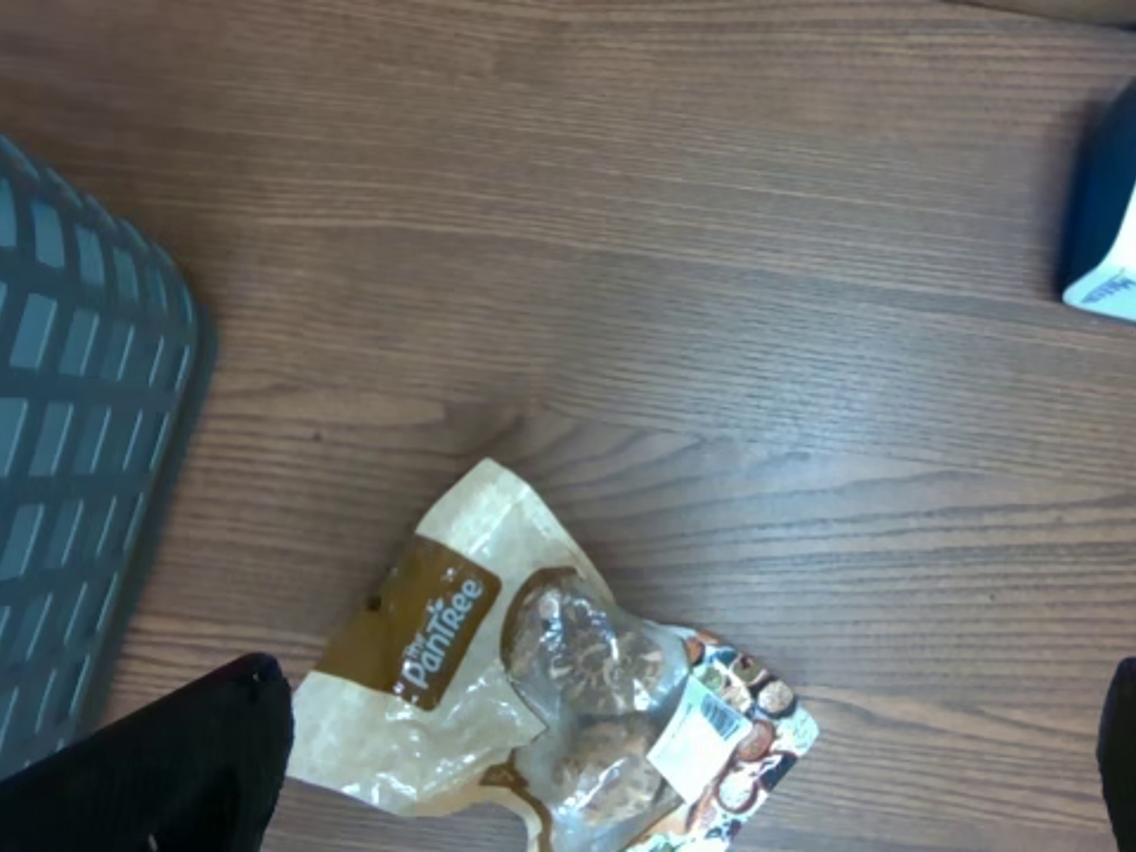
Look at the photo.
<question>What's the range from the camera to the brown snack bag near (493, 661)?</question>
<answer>0.355m</answer>
